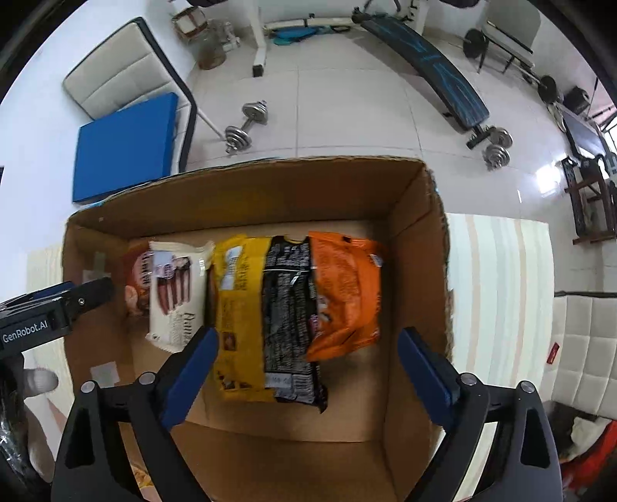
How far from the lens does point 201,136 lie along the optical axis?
3.420 ft

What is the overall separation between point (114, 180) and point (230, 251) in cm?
64.6

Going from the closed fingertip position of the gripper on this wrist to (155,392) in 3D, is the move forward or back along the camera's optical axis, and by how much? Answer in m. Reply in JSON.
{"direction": "back", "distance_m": 0.068}

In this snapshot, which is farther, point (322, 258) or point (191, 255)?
point (191, 255)

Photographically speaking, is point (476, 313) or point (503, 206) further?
point (503, 206)

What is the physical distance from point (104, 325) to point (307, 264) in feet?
0.87

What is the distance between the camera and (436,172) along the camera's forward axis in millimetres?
894

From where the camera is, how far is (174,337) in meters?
0.21

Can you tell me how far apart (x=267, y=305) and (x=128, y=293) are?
208mm

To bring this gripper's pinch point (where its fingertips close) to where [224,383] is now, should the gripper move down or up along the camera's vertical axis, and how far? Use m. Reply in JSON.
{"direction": "down", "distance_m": 0.073}

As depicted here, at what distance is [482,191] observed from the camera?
0.86 m

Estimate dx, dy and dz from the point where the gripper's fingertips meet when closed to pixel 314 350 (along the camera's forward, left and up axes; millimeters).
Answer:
(36, -6, -26)

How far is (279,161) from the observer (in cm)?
13.0

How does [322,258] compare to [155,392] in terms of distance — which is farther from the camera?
[322,258]

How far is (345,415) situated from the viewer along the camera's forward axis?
0.19m

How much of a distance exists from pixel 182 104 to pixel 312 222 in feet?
2.34

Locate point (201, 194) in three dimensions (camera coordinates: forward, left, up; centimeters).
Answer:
(16.3, 7.8, 5.1)

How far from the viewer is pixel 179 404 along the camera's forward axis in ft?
0.22

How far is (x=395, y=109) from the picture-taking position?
3.058 feet

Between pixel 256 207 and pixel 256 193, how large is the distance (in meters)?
0.02

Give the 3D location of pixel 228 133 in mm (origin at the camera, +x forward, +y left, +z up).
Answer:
(955, 355, 601)

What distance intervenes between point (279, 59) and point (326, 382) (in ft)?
5.17

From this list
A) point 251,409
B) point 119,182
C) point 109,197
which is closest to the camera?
point 109,197

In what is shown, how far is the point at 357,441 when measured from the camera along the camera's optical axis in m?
0.19

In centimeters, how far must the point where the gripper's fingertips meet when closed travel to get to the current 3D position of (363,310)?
5.2

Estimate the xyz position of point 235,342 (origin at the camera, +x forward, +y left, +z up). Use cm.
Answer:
(18.4, 5.7, -6.5)

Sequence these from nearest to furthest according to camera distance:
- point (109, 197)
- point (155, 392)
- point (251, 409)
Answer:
point (155, 392) → point (109, 197) → point (251, 409)
